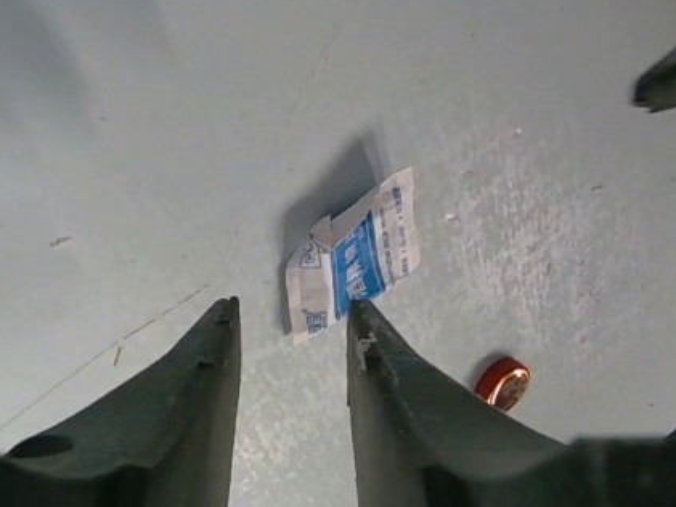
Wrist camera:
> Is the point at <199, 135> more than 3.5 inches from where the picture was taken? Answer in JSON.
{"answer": true}
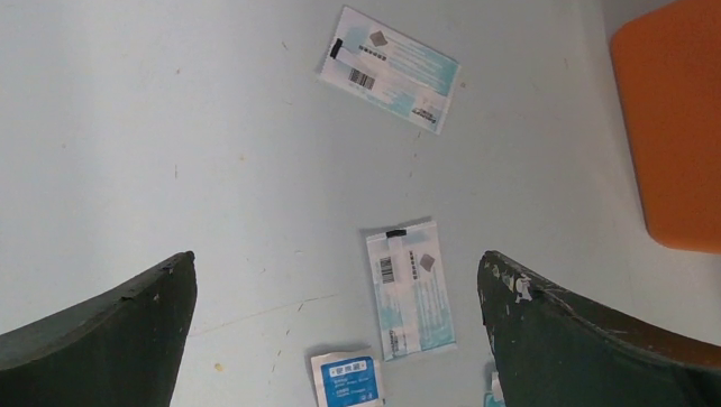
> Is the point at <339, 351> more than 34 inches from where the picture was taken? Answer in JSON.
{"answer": false}
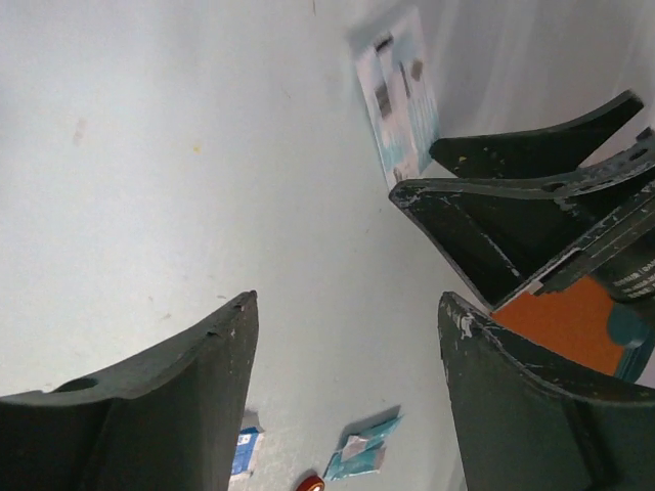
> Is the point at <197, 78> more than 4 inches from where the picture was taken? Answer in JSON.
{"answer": true}
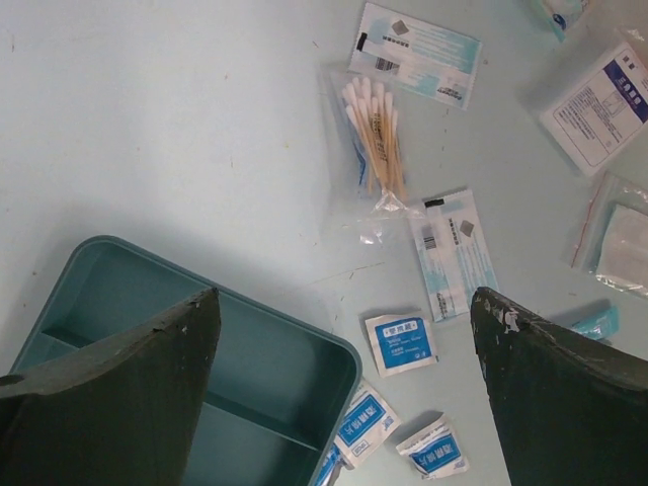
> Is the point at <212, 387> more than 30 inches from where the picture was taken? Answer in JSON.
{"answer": false}
